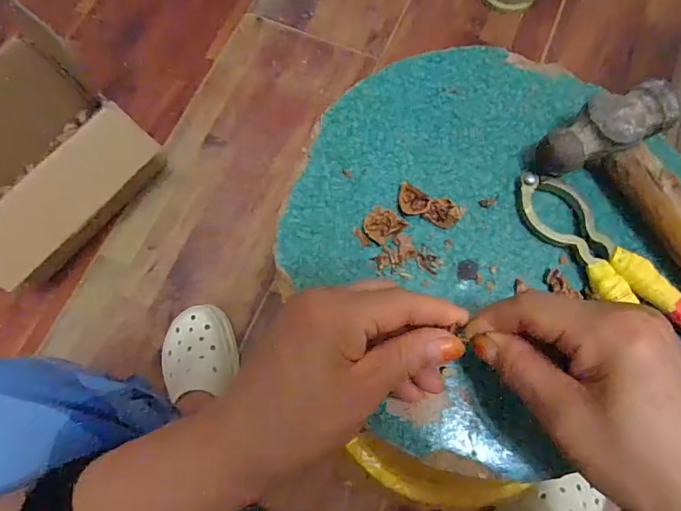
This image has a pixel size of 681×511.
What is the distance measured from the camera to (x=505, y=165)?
0.290 metres

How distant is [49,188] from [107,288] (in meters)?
0.221

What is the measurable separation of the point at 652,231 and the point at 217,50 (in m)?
0.871

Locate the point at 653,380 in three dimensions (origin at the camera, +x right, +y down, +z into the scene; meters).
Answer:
(0.118, 0.047, 0.153)

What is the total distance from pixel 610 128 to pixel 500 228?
8.9 cm

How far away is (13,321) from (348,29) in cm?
81.0

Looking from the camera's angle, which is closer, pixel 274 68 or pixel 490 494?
pixel 490 494

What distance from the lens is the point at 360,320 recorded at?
0.195 meters

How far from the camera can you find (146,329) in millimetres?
745

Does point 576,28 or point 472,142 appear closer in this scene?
point 472,142

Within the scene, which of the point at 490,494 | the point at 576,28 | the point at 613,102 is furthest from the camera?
the point at 576,28

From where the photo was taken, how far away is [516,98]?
11.97 inches

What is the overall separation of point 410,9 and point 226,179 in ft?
1.728

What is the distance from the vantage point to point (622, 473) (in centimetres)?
15.5

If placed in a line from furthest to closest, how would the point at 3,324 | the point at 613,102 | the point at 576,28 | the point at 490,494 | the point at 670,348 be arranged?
1. the point at 576,28
2. the point at 3,324
3. the point at 490,494
4. the point at 613,102
5. the point at 670,348

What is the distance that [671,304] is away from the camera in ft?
0.791

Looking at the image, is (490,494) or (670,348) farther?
(490,494)

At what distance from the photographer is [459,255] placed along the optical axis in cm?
27.3

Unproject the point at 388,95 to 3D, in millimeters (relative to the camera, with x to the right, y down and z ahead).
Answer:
(35, -115, 307)

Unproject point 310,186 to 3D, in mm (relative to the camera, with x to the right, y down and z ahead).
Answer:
(-19, -46, 291)

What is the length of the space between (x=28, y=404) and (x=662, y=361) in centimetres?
31.5

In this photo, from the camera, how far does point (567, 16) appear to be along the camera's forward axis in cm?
87.5

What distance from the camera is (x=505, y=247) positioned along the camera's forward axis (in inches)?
10.73
